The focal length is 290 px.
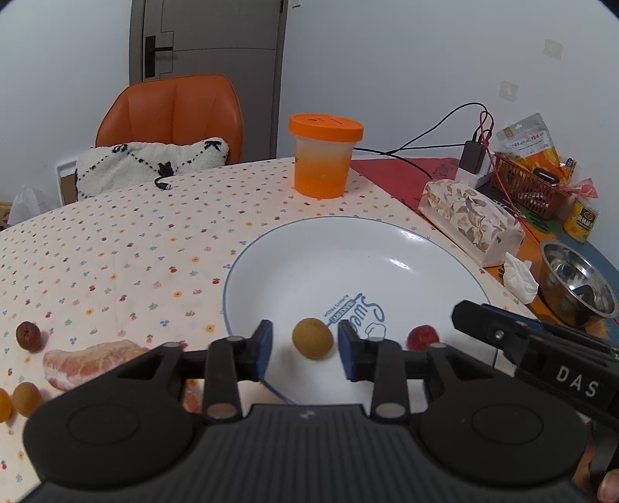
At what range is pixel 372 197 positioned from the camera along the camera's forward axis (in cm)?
40.7

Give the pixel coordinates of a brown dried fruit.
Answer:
(28, 336)

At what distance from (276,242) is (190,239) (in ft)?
0.360

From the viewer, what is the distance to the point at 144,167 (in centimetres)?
65.0

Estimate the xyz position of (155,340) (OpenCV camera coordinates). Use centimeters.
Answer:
(-11.4, 6.1, 19.0)

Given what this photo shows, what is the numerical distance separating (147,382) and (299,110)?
160.0 cm

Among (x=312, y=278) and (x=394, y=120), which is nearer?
(x=312, y=278)

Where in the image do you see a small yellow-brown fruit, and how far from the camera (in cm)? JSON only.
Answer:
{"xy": [312, 339], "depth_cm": 18.4}

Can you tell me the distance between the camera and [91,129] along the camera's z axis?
108.3 centimetres

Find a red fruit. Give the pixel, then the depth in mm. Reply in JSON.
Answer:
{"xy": [423, 337], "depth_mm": 187}

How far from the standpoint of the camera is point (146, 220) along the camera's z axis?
1.040ft

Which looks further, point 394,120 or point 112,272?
point 394,120

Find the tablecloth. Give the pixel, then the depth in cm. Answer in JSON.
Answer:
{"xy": [116, 232], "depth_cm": 29.2}

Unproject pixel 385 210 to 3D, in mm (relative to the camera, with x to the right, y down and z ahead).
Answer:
(106, -66, 378)

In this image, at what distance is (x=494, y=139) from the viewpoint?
2.003 ft

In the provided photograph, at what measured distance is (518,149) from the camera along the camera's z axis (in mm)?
529

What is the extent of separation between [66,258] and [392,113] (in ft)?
3.427

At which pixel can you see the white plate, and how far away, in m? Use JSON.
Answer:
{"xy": [271, 248], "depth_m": 0.239}

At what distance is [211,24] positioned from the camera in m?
1.087

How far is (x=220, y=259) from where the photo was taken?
271 mm

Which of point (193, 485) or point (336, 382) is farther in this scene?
point (336, 382)

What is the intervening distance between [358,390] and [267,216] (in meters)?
0.234
